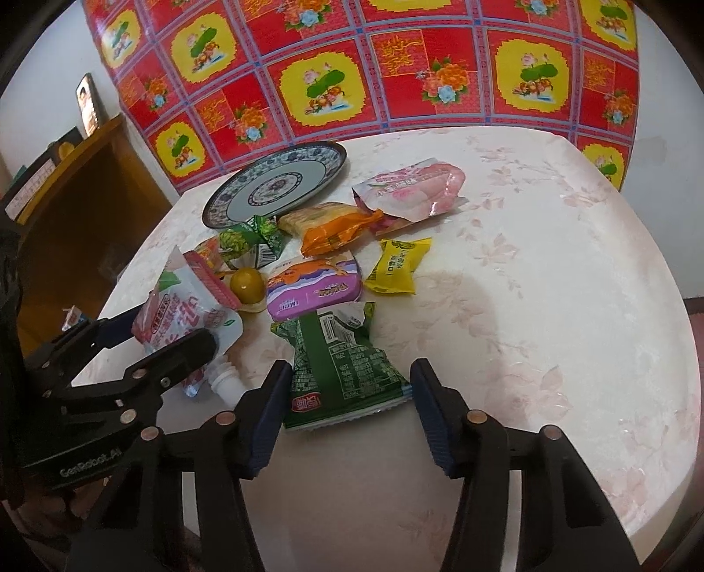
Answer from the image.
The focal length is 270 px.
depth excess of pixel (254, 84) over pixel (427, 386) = 19 centimetres
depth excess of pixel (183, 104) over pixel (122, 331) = 16 centimetres
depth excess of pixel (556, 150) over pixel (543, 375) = 10 centimetres
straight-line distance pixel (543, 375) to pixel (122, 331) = 25 centimetres
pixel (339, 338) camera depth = 11 centimetres
